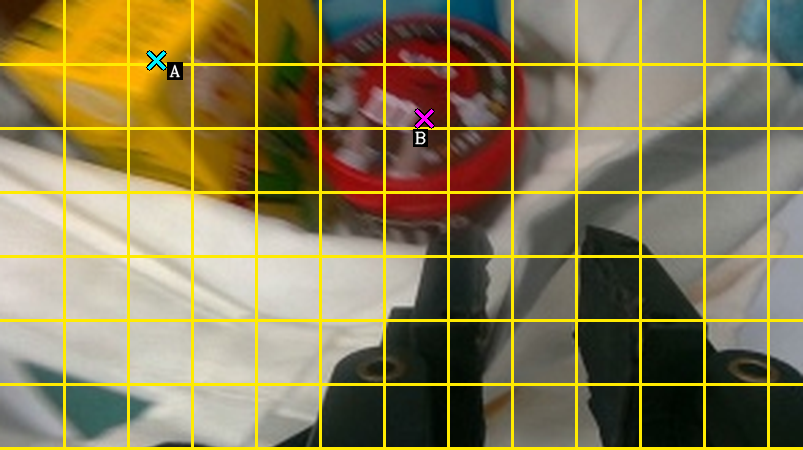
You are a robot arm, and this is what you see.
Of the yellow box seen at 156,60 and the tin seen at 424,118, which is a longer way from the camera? the tin
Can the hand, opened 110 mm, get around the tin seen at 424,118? yep
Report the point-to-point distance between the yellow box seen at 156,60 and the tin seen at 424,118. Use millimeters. 65 mm
